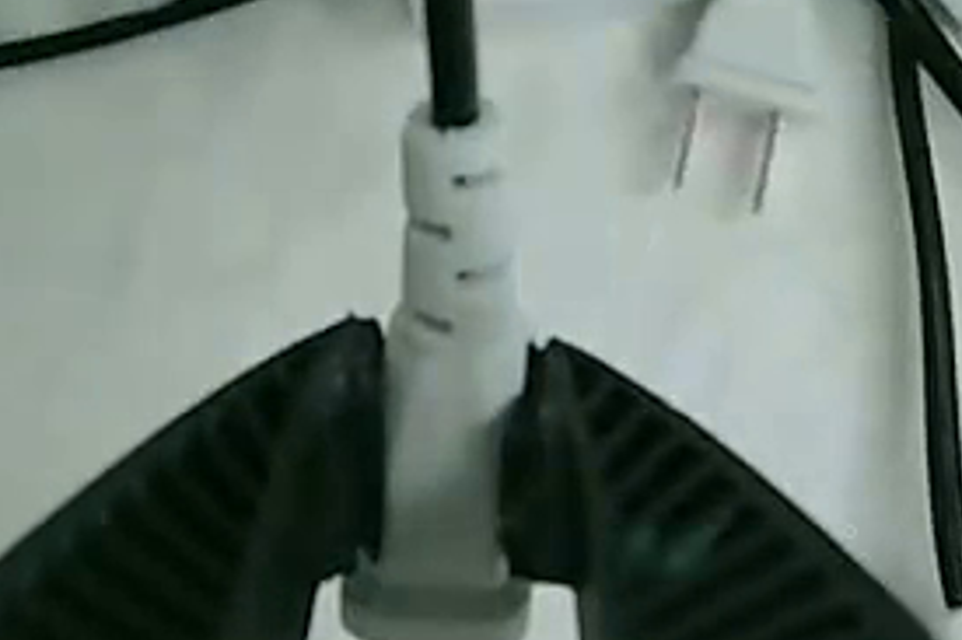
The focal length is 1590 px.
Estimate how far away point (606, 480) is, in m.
0.113
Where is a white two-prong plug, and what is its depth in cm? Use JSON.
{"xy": [753, 57], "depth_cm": 23.9}
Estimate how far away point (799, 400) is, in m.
0.239
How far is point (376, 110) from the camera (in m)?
0.250
